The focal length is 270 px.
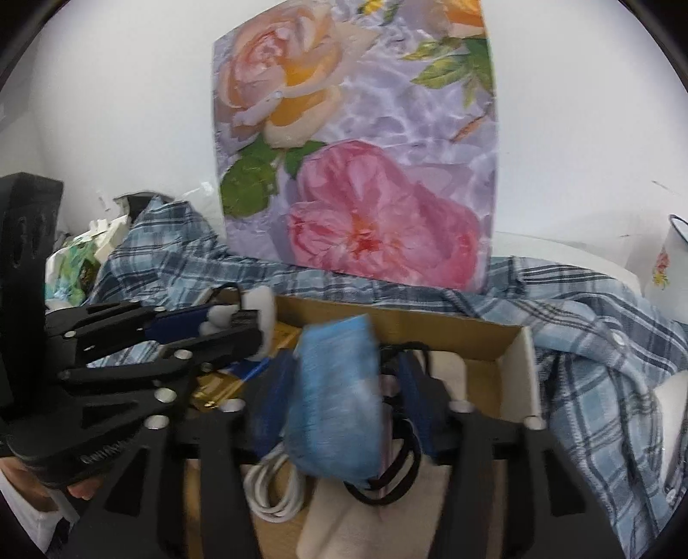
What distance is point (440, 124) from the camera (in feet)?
0.501

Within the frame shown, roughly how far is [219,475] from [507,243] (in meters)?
0.313

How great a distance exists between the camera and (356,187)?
207 millimetres

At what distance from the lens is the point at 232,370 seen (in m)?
0.143

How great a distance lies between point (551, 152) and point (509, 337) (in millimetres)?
212

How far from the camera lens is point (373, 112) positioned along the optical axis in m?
0.170

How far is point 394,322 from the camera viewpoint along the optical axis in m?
0.160

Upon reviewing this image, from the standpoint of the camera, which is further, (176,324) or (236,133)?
(236,133)

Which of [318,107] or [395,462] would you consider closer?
[395,462]

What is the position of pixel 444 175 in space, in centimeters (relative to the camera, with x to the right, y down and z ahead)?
(7.3, -8.1, 16.9)

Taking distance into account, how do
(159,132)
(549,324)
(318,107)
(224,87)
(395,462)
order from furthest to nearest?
(159,132), (224,87), (318,107), (549,324), (395,462)

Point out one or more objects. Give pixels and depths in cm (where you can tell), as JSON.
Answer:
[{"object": "blue tissue pack", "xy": [336, 395]}, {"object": "coiled white cable", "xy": [275, 490]}, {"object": "open cardboard box", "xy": [511, 344], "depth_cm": 13.5}, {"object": "rumpled blue plaid shirt", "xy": [593, 344]}, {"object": "black cord", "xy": [393, 471]}]

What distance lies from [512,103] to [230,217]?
341 mm

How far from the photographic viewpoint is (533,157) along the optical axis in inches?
7.80

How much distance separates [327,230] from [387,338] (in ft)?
0.383

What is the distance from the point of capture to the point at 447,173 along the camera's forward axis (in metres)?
0.167

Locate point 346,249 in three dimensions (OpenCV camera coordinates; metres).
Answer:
(0.003, -0.034, 0.237)

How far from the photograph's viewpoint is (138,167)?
1.426 ft
